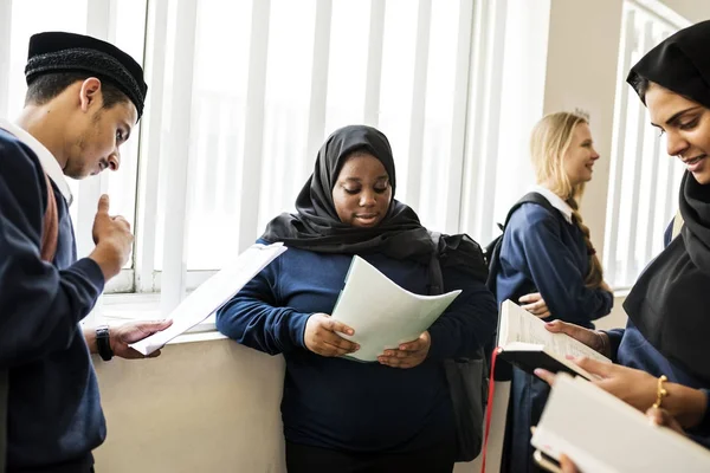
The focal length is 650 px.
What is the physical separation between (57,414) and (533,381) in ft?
5.41

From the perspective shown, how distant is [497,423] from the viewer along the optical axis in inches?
109

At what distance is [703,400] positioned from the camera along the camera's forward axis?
1.23 metres

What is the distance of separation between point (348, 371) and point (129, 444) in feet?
1.84

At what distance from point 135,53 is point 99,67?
0.66 m

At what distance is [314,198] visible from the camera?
1.94 m

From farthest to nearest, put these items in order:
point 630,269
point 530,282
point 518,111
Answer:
point 630,269 → point 518,111 → point 530,282

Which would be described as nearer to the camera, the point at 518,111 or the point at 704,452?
the point at 704,452

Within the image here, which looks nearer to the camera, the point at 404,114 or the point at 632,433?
the point at 632,433

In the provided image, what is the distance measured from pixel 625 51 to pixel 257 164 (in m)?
2.73

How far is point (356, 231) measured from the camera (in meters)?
1.83

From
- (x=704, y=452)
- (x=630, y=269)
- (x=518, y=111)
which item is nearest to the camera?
(x=704, y=452)

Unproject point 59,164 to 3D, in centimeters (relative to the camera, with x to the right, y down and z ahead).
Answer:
(-53, -13, 117)

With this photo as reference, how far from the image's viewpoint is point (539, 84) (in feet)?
9.77

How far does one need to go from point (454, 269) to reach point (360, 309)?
58 cm

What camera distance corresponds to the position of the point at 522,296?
240 centimetres

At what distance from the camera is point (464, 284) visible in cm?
194

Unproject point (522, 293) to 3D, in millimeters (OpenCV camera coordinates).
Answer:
(617, 212, 2410)

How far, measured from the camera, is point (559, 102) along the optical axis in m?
3.09

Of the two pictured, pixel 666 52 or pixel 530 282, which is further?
pixel 530 282

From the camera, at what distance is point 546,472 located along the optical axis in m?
2.14

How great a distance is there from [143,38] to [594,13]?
2.36 metres

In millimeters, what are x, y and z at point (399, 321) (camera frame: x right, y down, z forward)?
(101, 193, 1487)
